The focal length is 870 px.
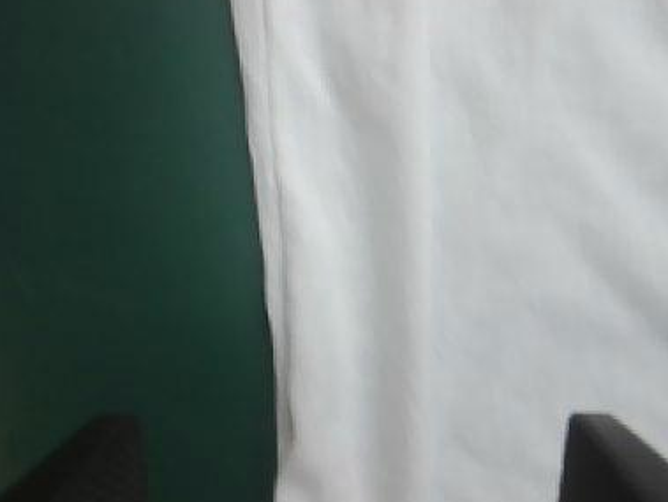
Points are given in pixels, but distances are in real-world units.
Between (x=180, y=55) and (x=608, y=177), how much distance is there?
129 mm

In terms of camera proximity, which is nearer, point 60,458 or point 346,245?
point 60,458

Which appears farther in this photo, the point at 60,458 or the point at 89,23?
the point at 89,23

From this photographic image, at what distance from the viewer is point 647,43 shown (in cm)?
25.6

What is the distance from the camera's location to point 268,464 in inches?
9.76

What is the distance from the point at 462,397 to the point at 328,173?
0.075m

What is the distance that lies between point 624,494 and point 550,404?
0.524 feet

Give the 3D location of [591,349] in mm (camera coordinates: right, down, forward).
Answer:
(74, 29, 251)

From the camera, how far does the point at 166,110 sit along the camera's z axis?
9.93 inches

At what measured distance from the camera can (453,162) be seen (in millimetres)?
252

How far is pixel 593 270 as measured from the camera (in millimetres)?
253

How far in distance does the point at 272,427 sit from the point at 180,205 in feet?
0.226

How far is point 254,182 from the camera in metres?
0.251

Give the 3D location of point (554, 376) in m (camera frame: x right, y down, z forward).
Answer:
(0.064, 0.036, 0.251)

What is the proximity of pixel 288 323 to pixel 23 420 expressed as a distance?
0.078m

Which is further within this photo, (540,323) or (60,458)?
(540,323)

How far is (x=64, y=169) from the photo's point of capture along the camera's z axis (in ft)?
0.821

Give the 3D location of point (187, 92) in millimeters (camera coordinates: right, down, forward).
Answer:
(-42, -46, 253)

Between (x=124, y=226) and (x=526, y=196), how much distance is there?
116 mm

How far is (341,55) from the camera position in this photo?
0.252 m

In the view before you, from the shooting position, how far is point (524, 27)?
0.835 ft
